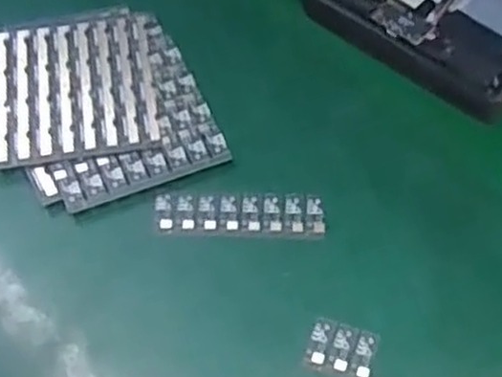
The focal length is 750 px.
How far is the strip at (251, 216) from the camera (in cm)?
42.5
